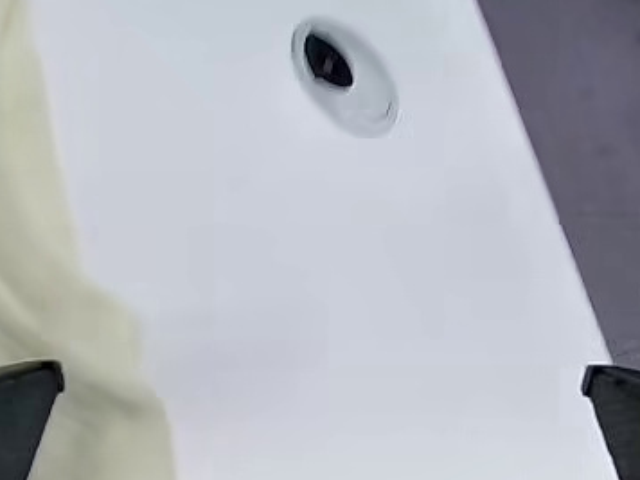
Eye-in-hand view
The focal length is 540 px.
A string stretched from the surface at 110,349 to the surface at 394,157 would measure 161 mm.
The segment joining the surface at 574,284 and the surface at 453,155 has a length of 105 mm.
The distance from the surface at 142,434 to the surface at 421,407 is 110 mm.
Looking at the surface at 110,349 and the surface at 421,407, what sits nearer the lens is the surface at 110,349.
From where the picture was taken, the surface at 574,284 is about 312 mm away.
